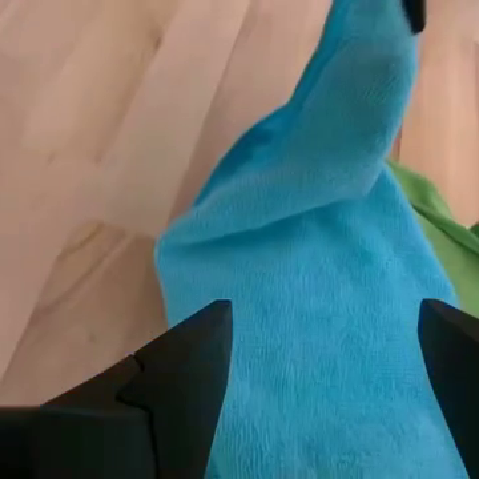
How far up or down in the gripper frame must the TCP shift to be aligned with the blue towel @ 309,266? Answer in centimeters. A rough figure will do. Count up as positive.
-3
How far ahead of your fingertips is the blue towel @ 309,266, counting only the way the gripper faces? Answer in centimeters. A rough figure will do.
9
